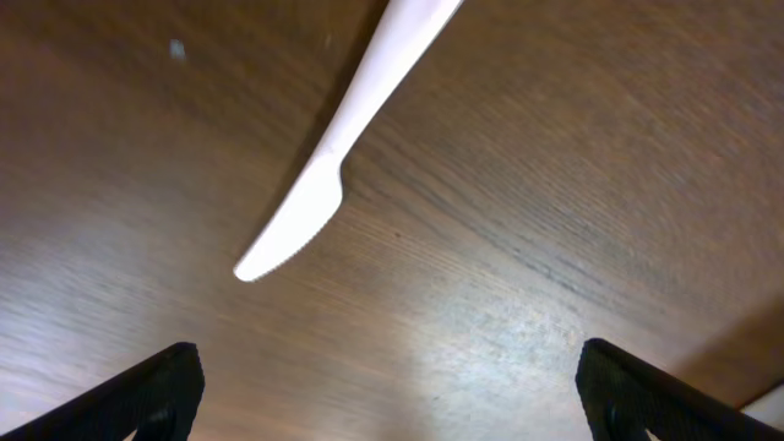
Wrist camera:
up/down move to align with the white utensil at (x=414, y=18) (tool frame) - Up 75 mm.
the white utensil at (x=414, y=18) sideways distance from gripper - Right 9 mm.
the white utensil at (x=414, y=18) offset from the jaw tips along pointing direction - 93 mm.
